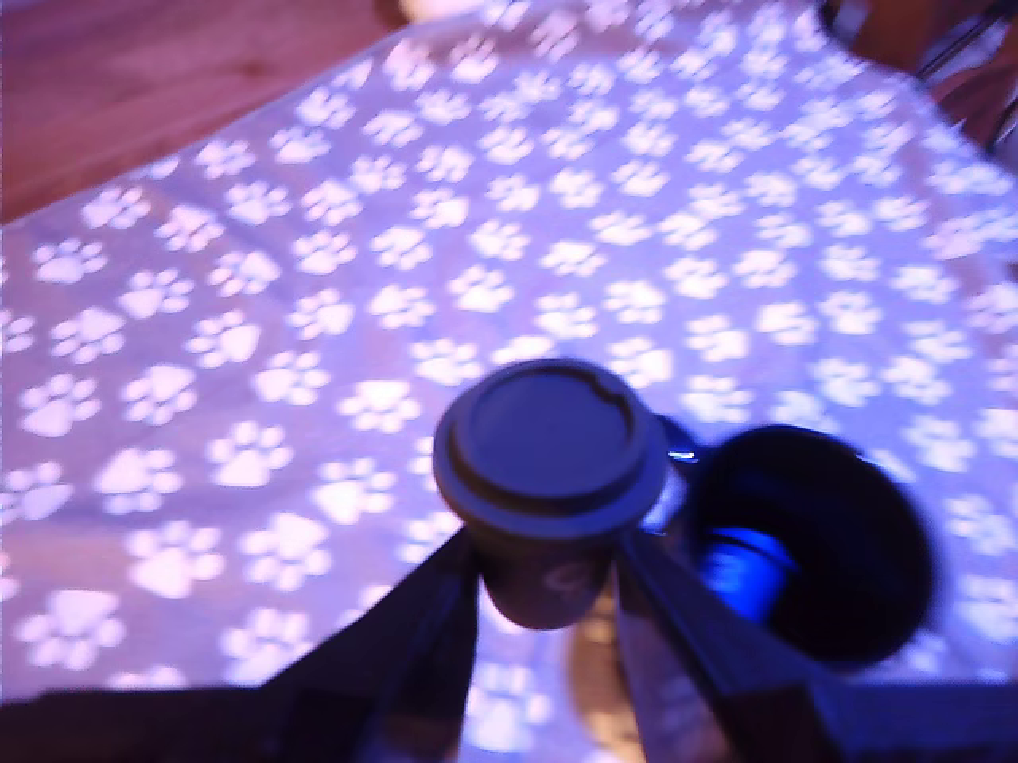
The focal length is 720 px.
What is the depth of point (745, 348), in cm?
38.7
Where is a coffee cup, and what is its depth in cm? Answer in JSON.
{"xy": [549, 445], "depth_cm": 10.6}
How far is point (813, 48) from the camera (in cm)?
57.8
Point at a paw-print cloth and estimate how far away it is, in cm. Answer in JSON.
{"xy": [318, 318], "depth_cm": 36.6}
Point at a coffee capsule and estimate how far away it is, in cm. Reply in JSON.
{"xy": [745, 576], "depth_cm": 27.1}
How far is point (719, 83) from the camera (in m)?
0.534
